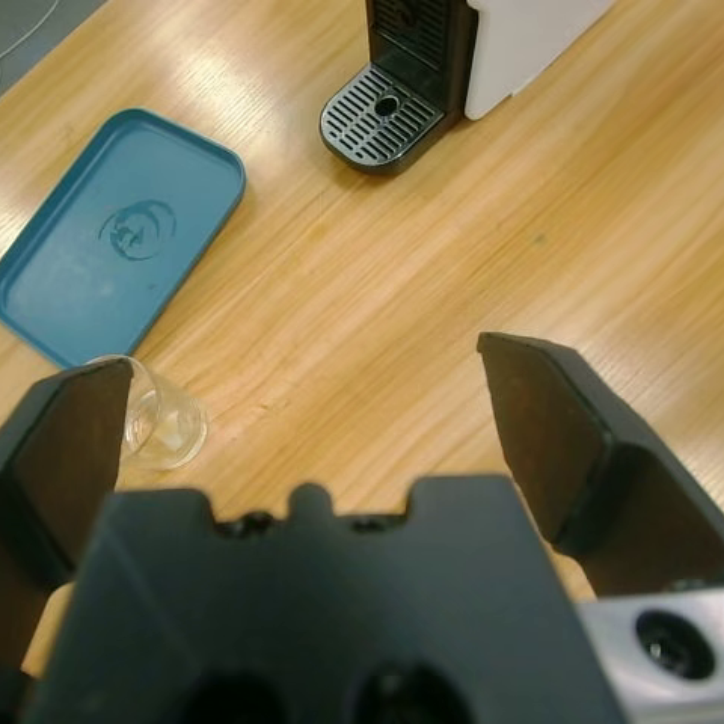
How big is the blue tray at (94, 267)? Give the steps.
Actual size ≈ 24.0 cm
Edges: (36, 346), (193, 132)
Size in pixels = sqrt((193 - 36)^2 + (346 - 132)^2) = 265 px
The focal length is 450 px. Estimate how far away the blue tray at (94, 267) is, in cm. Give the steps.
Distance = focal length * actual size / size in pixels = 450 * 24.0 / 265 = 40.8 cm
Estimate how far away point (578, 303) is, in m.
0.32
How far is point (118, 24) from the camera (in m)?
0.47
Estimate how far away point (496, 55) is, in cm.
30.8
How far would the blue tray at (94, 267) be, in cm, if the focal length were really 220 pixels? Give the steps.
Distance = focal length * actual size / size in pixels = 220 * 24.0 / 265 = 19.9 cm
